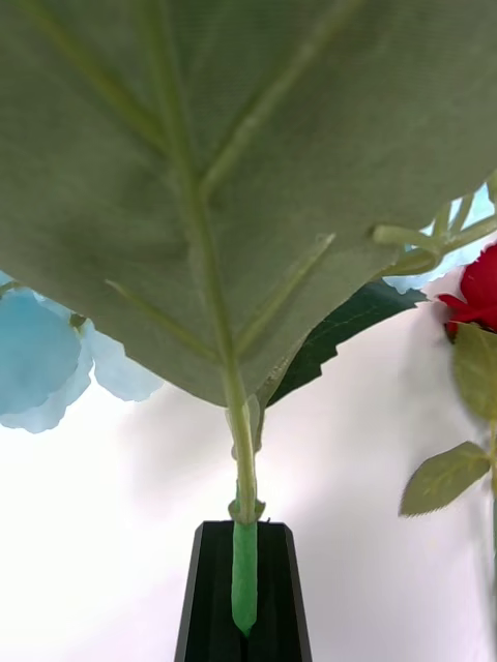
(1) Can you tell how far the spot at pixel (311, 387) is from the camera? Round it. Don't use digits.
Solution: Twenty-four centimetres.
(2) Let me know whether the spot at pixel (78, 409) is farther from the camera than 30 centimetres.
Solution: No.
(3) how far the spot at pixel (307, 579) from the spot at pixel (78, 409)
Round it. Don't use digits.
Solution: Fifteen centimetres.
(4) How far do you reckon the spot at pixel (311, 387) is from the spot at pixel (181, 394)? Round it. Don't use digits.
Solution: Seven centimetres.
